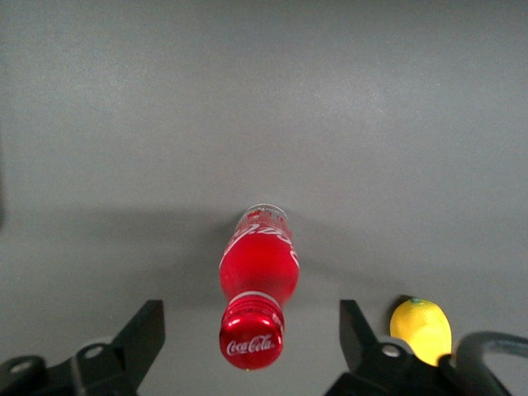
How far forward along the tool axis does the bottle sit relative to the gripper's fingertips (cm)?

Roughly 1.3 cm.

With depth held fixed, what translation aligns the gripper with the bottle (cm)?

Right: 0.5 cm, up: 1.7 cm.

